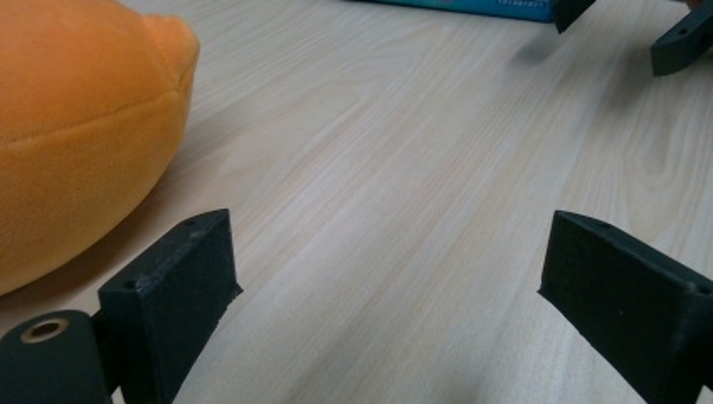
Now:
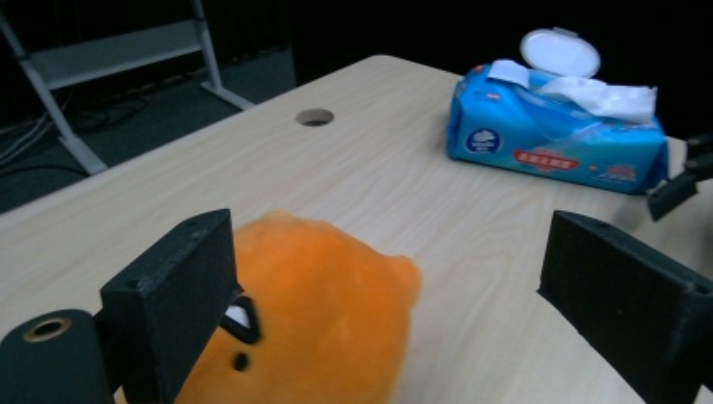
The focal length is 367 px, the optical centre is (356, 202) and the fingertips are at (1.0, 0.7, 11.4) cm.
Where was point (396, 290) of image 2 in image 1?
[132, 36]
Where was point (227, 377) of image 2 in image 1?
out of view
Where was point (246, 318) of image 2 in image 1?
out of view
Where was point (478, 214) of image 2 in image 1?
[357, 45]
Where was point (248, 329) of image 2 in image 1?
out of view
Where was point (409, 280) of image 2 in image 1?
[166, 35]
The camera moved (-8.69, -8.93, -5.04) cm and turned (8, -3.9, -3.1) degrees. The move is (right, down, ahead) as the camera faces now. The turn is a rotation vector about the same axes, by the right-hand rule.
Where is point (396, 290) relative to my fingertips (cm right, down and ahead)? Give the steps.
In image 1: (132, 36)
Lens distortion: small
Corrected for the turn = (132, 36) rotated by (-8, 3.9, 3.1) degrees = (182, 89)
Parallax in x = 182 - 396 = -214 px
Pixels from centre = 182 - 356 = -174 px
Depth = (focal length * move right - pixels from centre * move ahead) / parallax = (367 * (-8.69) - (-174) * (-5.04)) / (-214) = (-3189.23 - 876.96) / (-214) = -4066.19 / (-214) = 19.0 cm
Right of the camera = (x - centre x) * depth / focal length = (396 - 356) * 19.0 / 367 = 2.1 cm
Down from the camera = (y - centre y) * depth / focal length = (290 - 202) * 19.0 / 367 = 4.6 cm
From the fingertips = (right, down, depth) - fingertips = (2.1, 4.6, 19.0) - (1.0, 0.7, 11.4) = (1.1, 3.9, 7.6) cm
Is that point where the fingertips would close? no
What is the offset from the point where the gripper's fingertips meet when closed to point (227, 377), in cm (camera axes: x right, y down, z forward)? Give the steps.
In image 1: out of view, so can't triangulate
Depth ~ 11.5 cm
Right of the camera = (x - centre x) * depth / focal length = (227 - 356) * 11.5 / 367 = -4.0 cm
Down from the camera = (y - centre y) * depth / focal length = (377 - 202) * 11.5 / 367 = 5.5 cm
From the fingertips = (right, down, depth) - fingertips = (-4.0, 5.5, 11.5) - (1.0, 0.7, 11.4) = (-5.0, 4.8, 0.1) cm
Is that point where the fingertips would close? no
